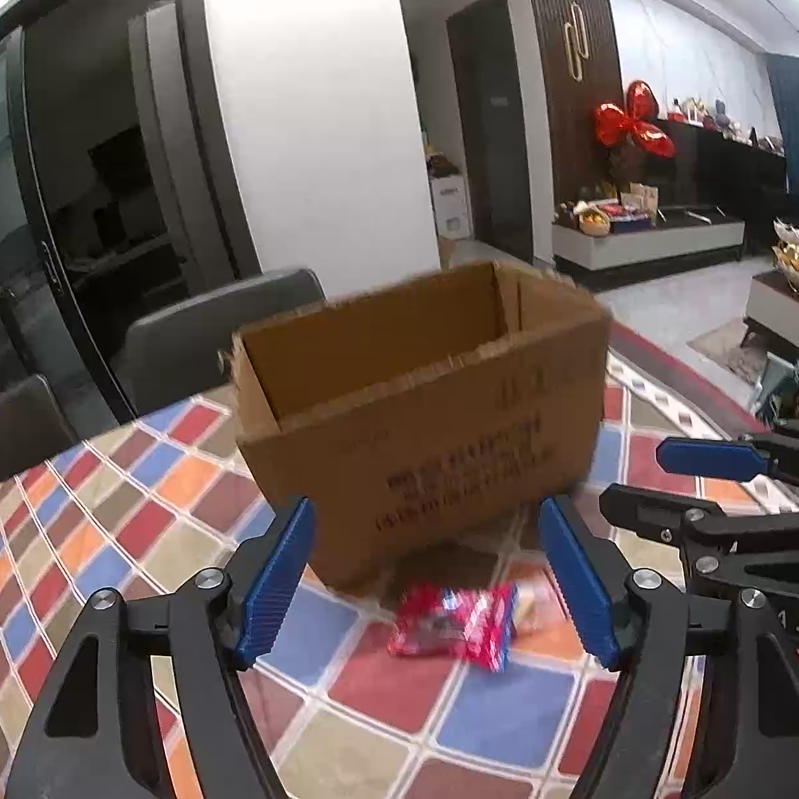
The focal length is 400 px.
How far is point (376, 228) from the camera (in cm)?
120.4
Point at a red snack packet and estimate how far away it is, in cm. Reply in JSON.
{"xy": [437, 622], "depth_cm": 21.8}
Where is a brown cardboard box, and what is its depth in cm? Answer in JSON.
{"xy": [423, 405], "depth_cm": 20.0}
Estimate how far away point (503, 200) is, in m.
2.826
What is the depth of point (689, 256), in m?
2.287
